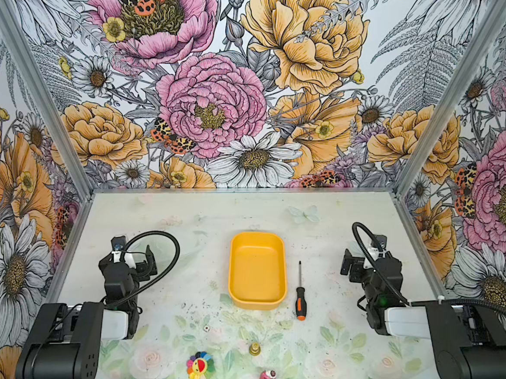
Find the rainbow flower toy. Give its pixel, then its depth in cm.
(200, 366), 82.3 cm
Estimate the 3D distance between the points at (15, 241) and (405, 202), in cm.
130.5
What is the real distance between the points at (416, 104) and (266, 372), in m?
0.90
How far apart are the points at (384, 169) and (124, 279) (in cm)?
99.9
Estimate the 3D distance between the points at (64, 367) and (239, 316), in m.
0.54
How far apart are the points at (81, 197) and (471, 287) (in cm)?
131.3
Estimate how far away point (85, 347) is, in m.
0.47
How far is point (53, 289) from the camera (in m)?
1.03
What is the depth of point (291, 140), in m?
1.12
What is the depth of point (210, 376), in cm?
82.0
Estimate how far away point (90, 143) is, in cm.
111.7
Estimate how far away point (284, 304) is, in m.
0.94
